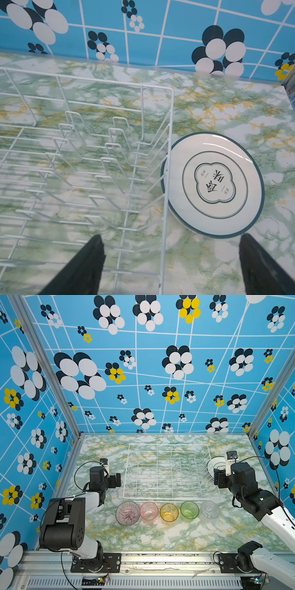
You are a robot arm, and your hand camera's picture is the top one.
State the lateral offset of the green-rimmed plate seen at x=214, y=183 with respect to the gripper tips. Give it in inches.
3.1 in right
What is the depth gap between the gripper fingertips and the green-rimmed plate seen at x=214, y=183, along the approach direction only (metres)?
about 0.195 m
